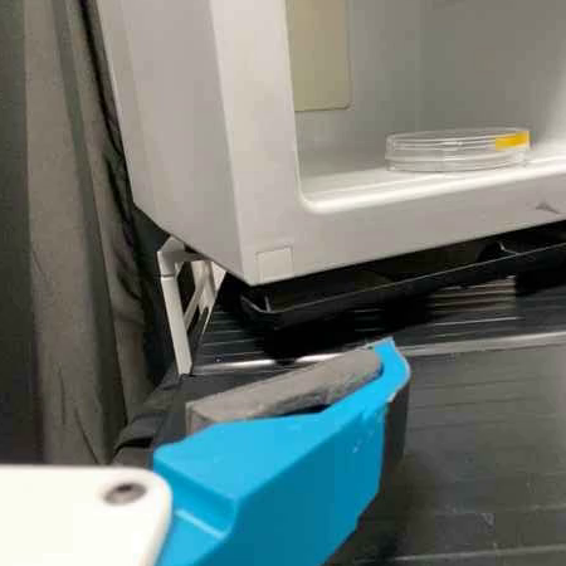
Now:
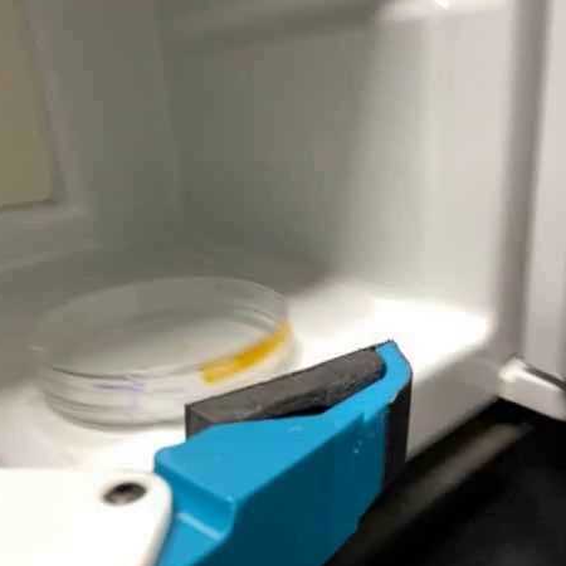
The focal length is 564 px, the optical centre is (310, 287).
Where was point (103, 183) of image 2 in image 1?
[377, 96]
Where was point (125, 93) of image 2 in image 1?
[397, 35]
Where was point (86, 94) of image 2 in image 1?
[374, 36]
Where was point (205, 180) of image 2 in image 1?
[447, 92]
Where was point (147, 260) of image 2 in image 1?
hidden
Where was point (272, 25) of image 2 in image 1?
out of view
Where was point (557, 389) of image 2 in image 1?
out of view
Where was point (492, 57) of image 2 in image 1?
out of view
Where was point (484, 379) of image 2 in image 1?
out of view
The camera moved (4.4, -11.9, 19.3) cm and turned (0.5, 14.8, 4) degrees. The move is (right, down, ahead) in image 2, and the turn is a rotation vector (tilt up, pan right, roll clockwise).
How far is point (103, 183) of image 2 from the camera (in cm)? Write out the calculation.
In image 1: (377, 96)
Lens distortion: small
With the camera's turn undone = (377, 96) rotated by (-0.5, -14.8, -4) degrees = (217, 101)
Disparity in x = 217 - 103 = 114 px
Pixels from centre = 217 - 310 = -93 px
Depth = (focal length · move right - pixels from centre · move ahead) / disparity = (564 · 4.4 - (-93) · 19.3) / 114 = (2481.6 - (-1794.9)) / 114 = 4276.5 / 114 = 37.5 cm
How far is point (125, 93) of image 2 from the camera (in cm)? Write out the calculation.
In image 1: (397, 35)
Lens distortion: small
With the camera's turn undone = (397, 35) rotated by (-0.5, -14.8, -4) degrees = (233, 41)
Disparity in x = 233 - 125 = 108 px
Pixels from centre = 233 - 310 = -77 px
Depth = (focal length · move right - pixels from centre · move ahead) / disparity = (564 · 4.4 - (-77) · 19.3) / 108 = (2481.6 - (-1486.1)) / 108 = 3967.7 / 108 = 36.7 cm
